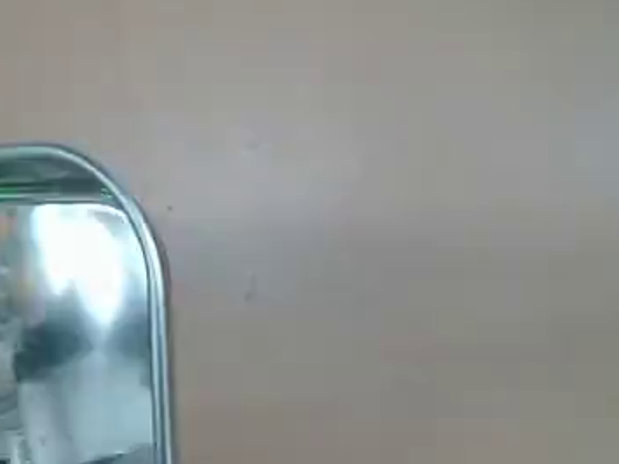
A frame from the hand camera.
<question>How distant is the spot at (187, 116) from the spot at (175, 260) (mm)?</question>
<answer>121 millimetres</answer>
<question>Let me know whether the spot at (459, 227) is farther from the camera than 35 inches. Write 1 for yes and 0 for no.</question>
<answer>0</answer>
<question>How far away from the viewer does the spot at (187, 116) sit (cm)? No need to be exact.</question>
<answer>56 centimetres</answer>
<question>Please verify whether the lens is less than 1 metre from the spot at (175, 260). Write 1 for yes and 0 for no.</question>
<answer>1</answer>
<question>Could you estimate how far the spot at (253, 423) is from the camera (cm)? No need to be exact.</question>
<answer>57 centimetres</answer>
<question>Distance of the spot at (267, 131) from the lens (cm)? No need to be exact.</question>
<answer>59 centimetres</answer>
